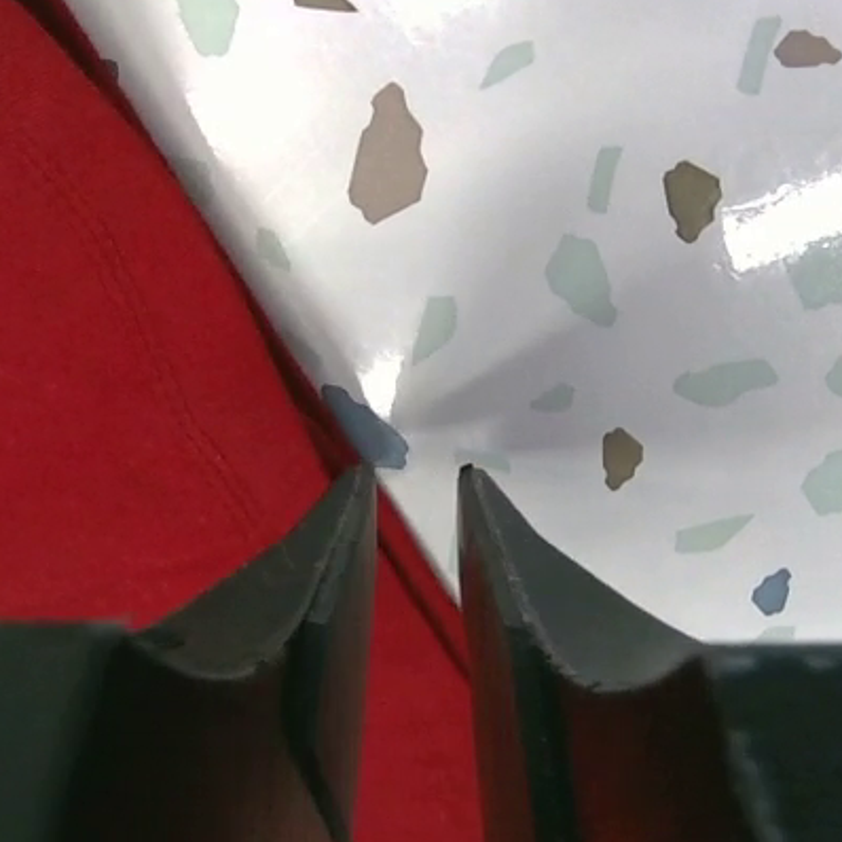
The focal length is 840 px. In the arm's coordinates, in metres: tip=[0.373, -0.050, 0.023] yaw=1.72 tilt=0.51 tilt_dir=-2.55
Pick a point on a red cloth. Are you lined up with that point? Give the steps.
Red cloth: at (15, 400)
Where the gripper would land: (430, 452)
Error right in the image ≈ -0.087 m
Error up in the image ≈ 0.004 m
Image right, in the arm's axes = (cos(yaw), sin(yaw)) = (cos(1.72), sin(1.72)) = (-0.149, 0.989)
Image up, in the arm's axes = (-sin(yaw), cos(yaw)) = (-0.989, -0.149)
Move = error right * image right + error up * image up = -0.087 * (-0.149, 0.989) + 0.004 * (-0.989, -0.149) = (0.009, -0.087) m
Goal = tip + move = (0.373, -0.050) + (0.009, -0.087) = (0.382, -0.137) m
Length of the move = sqrt(0.009^2 + (-0.087)^2) = 0.087 m
Lined up (within 0.02 m)? 0.087 >= 0.02, so no
